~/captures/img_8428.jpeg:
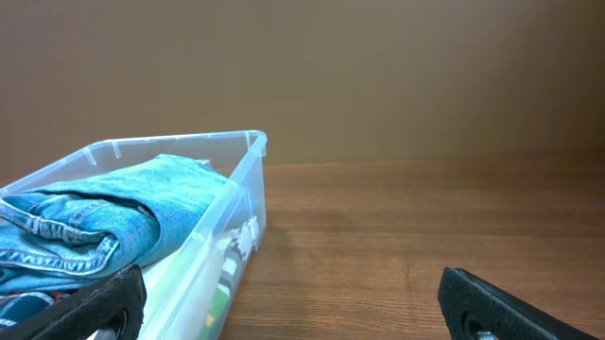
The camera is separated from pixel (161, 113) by 612 mm.
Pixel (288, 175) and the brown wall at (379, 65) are 253 mm apart.
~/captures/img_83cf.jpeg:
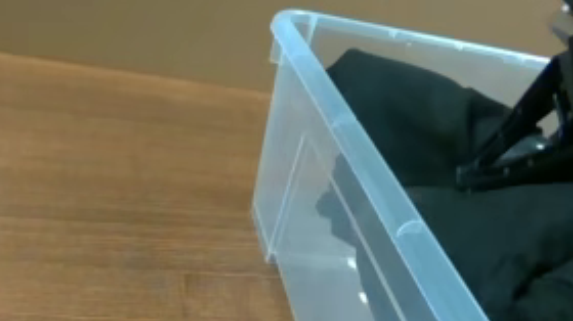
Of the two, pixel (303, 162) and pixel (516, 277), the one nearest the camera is pixel (516, 277).
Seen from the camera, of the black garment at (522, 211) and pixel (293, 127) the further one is pixel (293, 127).
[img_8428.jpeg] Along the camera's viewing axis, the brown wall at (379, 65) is 525 mm out.
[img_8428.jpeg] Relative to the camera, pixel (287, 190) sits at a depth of 531 mm.
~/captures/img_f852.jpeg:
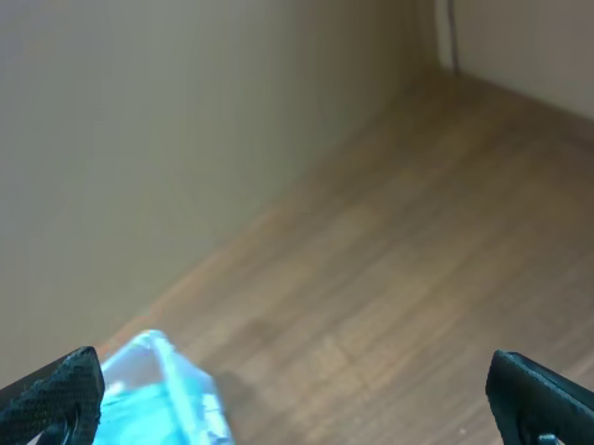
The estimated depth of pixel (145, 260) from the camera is 672 mm.
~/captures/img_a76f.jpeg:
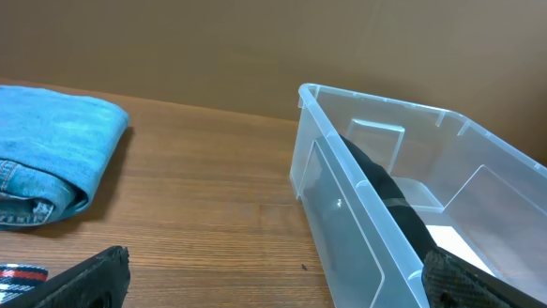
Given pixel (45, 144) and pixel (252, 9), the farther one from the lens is pixel (252, 9).
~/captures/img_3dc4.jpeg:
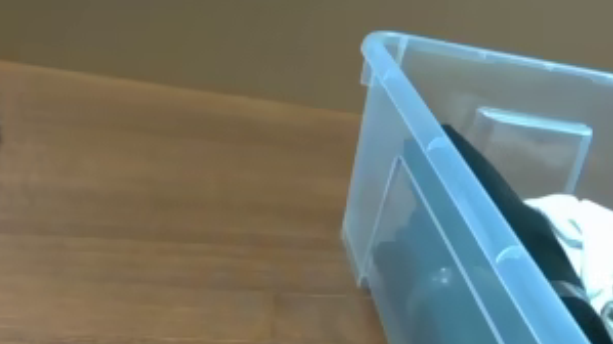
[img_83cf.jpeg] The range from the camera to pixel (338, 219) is 305 mm.
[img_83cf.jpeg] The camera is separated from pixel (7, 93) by 503 mm.
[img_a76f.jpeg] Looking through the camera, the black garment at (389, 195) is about 330 mm away.
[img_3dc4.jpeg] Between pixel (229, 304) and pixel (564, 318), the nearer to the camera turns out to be pixel (564, 318).
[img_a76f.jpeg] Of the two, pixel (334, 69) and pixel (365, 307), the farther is pixel (334, 69).
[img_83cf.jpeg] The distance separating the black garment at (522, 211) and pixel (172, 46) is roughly 391 mm.
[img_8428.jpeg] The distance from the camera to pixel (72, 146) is 674 mm.
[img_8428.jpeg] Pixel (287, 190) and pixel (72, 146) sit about 512 mm from each other.
